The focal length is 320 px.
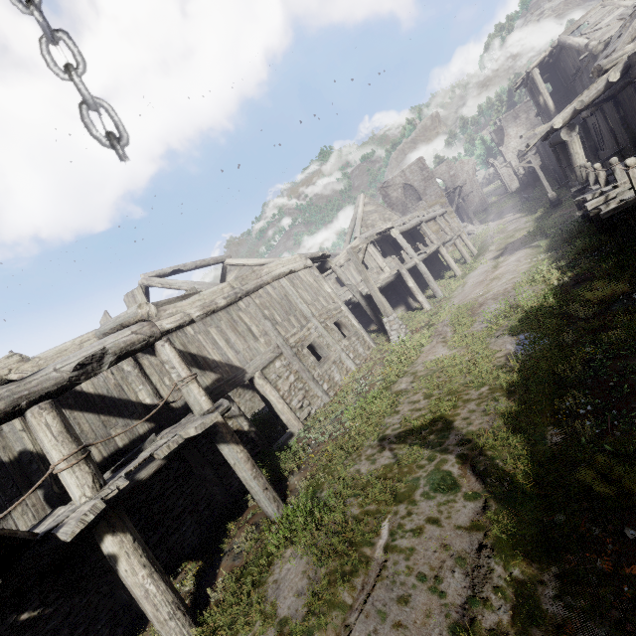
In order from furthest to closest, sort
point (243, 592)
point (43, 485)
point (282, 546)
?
point (43, 485), point (282, 546), point (243, 592)

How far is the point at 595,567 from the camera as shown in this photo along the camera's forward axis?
2982mm

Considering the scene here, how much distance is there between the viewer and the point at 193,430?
18.6 ft

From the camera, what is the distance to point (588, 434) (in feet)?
14.1

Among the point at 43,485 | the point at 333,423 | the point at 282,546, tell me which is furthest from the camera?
the point at 333,423

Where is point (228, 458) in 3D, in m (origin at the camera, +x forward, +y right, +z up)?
(6.66, -1.88, -2.95)

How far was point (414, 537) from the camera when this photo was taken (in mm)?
4176

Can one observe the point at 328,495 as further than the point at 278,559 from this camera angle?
Yes

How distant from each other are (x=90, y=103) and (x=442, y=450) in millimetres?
6144

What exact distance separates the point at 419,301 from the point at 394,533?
47.7 feet

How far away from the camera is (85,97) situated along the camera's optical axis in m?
0.50

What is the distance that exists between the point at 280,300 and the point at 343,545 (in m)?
9.52

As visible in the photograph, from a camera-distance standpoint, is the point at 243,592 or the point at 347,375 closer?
the point at 243,592

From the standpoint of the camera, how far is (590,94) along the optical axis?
1149cm

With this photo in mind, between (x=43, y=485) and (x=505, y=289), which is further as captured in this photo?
(x=505, y=289)

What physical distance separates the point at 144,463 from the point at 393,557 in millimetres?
4317

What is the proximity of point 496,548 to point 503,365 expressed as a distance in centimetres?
431

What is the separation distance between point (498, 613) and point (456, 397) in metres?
4.08

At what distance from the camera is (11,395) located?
4832mm

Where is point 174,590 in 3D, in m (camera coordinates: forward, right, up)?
(5.05, -2.28, -4.33)

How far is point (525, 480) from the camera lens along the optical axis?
3971 millimetres

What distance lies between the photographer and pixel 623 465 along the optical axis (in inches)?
141

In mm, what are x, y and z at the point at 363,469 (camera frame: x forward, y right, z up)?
(6277, 893, -2992)
